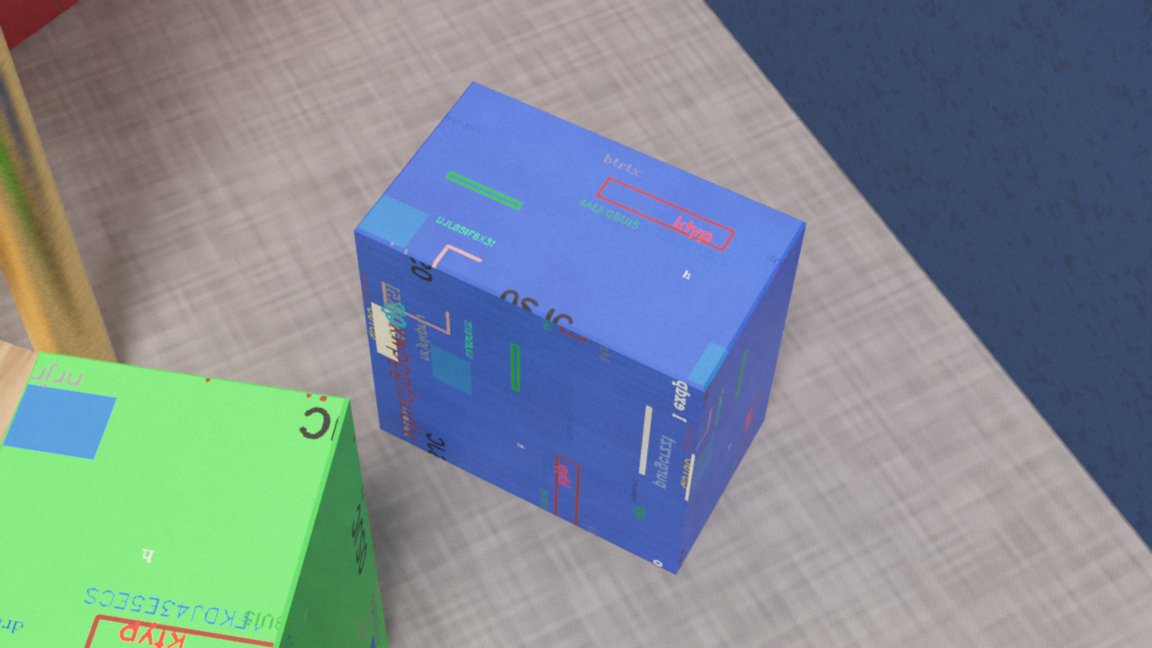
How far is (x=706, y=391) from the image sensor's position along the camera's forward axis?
1.239 ft

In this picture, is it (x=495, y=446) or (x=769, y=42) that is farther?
(x=769, y=42)

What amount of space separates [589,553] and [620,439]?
0.054m

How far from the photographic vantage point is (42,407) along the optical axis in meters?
0.332

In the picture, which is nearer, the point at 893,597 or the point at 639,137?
the point at 893,597

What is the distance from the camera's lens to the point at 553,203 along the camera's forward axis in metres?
0.405

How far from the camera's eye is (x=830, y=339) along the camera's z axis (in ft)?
1.621

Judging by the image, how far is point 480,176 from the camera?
1.343 ft

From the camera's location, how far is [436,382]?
0.436 meters

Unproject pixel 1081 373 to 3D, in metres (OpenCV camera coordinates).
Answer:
(0.194, 0.019, 0.656)

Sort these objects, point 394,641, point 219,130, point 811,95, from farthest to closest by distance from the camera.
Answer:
point 811,95
point 219,130
point 394,641

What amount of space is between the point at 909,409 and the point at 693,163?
4.19 inches

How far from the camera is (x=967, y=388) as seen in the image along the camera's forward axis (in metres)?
0.486

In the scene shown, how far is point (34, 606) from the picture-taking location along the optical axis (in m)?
0.308

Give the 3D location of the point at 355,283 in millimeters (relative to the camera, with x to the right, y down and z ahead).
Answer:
(-65, -12, 502)

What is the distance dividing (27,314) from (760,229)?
18.8 centimetres
